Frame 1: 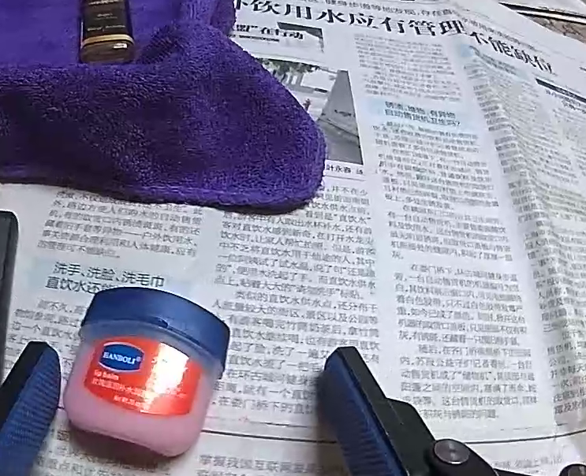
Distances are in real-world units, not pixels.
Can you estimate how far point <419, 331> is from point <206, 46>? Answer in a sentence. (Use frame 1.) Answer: In the real scene, point <206, 46> and point <419, 331> are separated by 10.7 centimetres, point to point.
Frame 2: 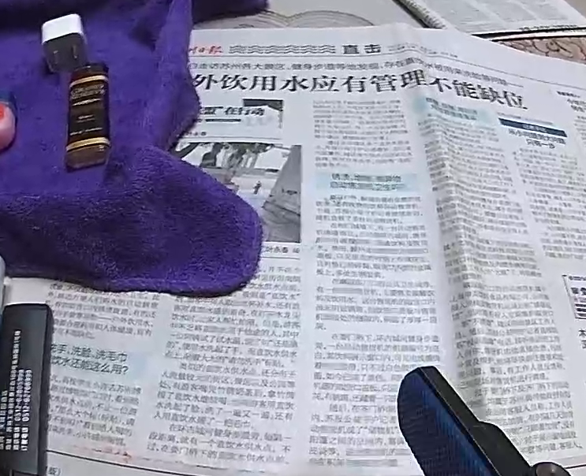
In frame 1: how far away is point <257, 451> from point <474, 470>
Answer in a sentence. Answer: The straight-line distance between point <474, 470> and point <257, 451> is 5.7 centimetres.
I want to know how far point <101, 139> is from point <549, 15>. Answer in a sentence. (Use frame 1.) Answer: A straight line from point <101, 139> to point <549, 15> would be 35.1 centimetres long.
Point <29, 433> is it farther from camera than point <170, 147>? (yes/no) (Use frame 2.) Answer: No.
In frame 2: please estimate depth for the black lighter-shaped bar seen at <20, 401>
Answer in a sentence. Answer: The depth of the black lighter-shaped bar seen at <20, 401> is 14.6 centimetres.
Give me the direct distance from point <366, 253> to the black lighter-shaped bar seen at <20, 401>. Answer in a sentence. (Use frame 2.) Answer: Between point <366, 253> and the black lighter-shaped bar seen at <20, 401>, the distance is 14.8 centimetres.
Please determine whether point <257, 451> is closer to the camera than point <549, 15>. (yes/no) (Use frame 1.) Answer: Yes.
